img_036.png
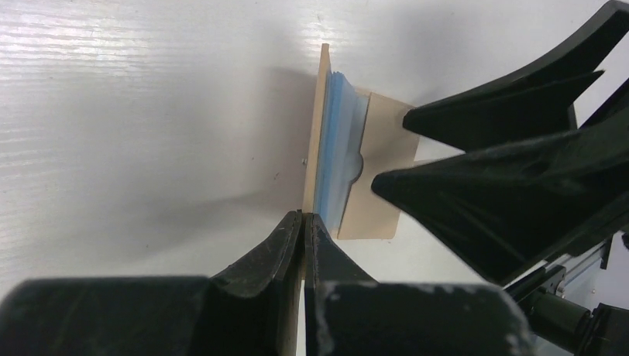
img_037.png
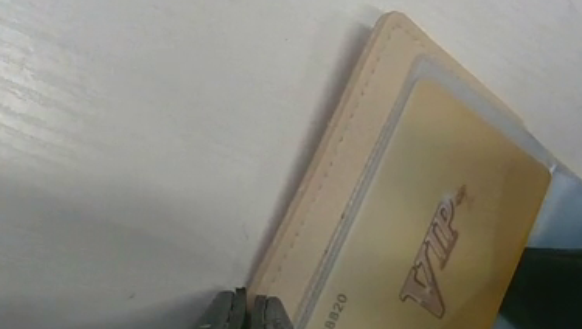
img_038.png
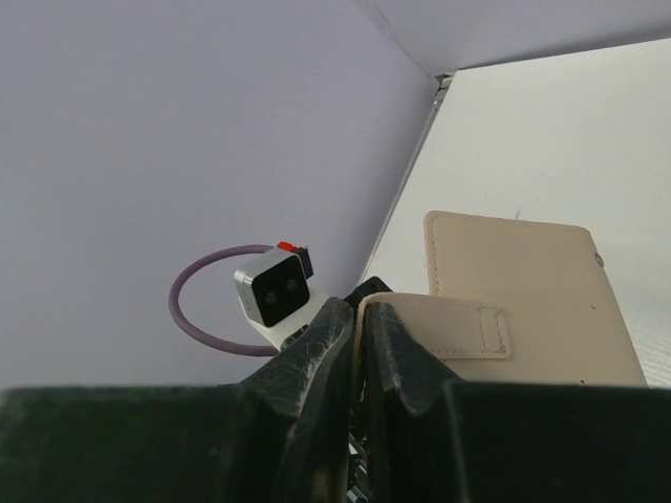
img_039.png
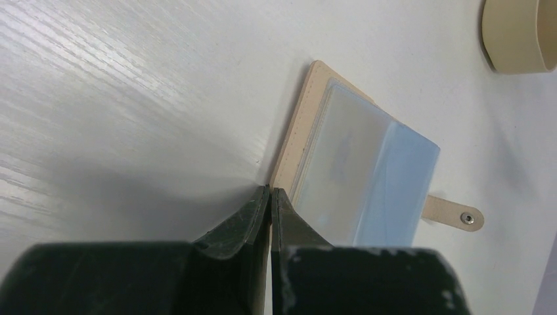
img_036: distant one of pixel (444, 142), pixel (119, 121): Pixel (444, 142).
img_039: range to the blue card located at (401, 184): 8.2 inches.
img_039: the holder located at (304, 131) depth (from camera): 6.1 inches.
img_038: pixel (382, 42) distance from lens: 33.2 inches.
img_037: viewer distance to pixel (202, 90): 5.8 inches.
